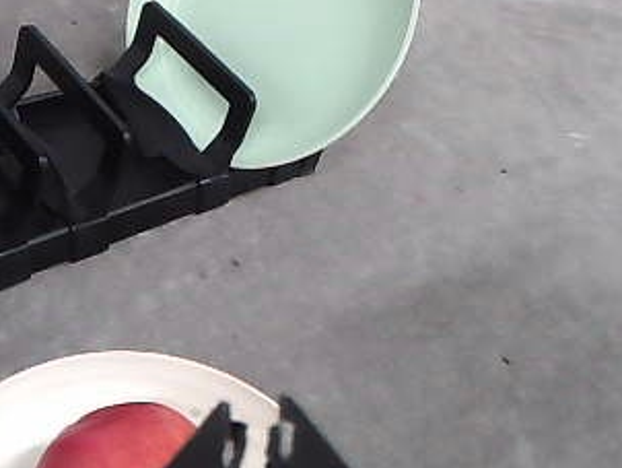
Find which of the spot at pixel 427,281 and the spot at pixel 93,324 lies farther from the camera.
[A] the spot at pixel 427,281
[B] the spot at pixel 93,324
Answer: A
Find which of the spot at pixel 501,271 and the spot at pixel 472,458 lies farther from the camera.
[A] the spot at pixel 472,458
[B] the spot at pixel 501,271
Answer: B
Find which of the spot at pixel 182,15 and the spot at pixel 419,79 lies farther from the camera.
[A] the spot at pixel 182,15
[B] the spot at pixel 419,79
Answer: B
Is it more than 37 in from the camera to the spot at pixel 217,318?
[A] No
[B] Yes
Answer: A
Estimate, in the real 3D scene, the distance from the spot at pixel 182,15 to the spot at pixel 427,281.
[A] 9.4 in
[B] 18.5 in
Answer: A
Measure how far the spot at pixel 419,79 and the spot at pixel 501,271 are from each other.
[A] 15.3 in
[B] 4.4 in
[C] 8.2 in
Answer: C
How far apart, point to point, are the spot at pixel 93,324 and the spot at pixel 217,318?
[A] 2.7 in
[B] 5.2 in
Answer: A
